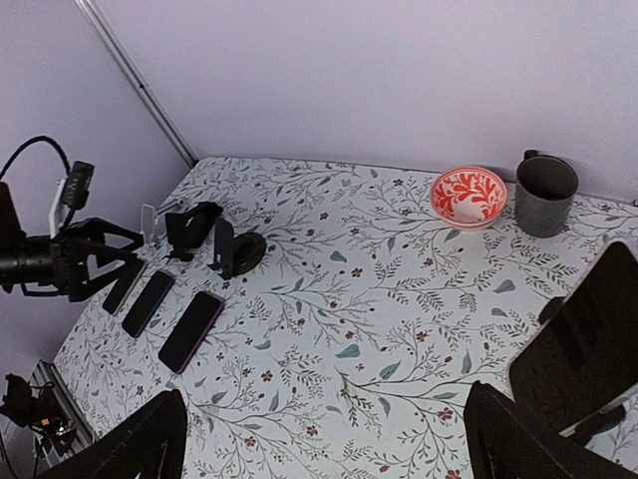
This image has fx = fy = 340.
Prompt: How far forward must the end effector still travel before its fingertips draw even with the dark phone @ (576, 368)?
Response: ~35 millimeters.

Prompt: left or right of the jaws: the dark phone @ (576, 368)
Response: Right.

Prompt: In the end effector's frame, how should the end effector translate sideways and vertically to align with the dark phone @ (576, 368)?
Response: Right by 143 millimeters, then down by 40 millimeters.

